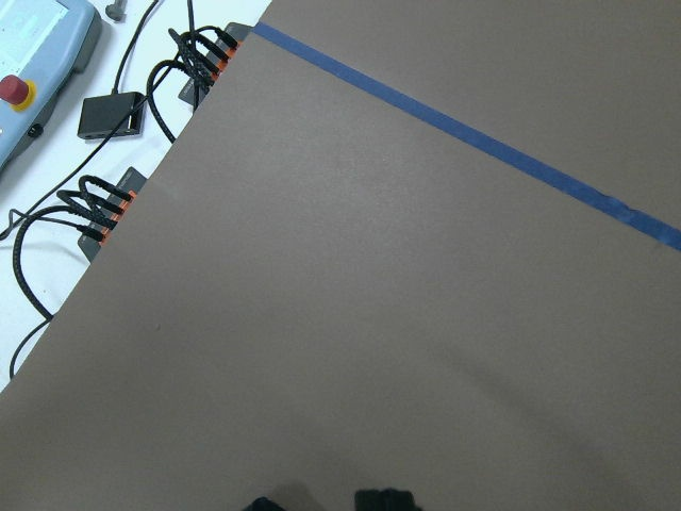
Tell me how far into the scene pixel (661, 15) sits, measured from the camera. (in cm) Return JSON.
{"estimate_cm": 28.7}
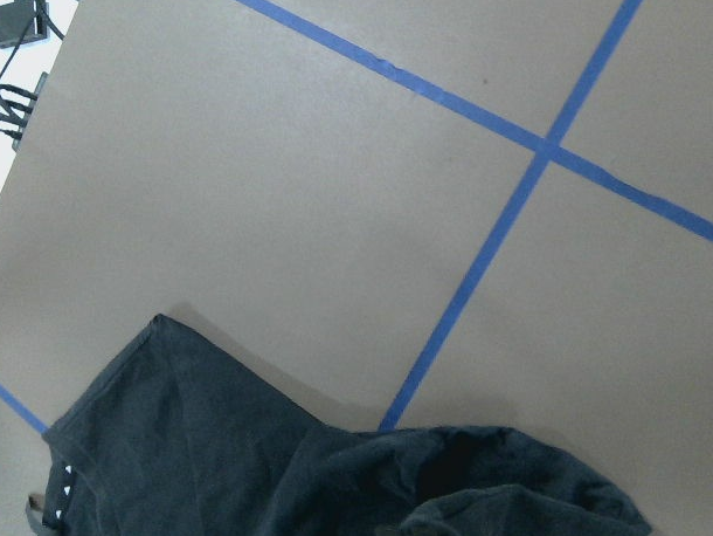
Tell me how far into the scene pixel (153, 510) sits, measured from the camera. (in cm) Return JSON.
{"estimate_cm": 43.4}
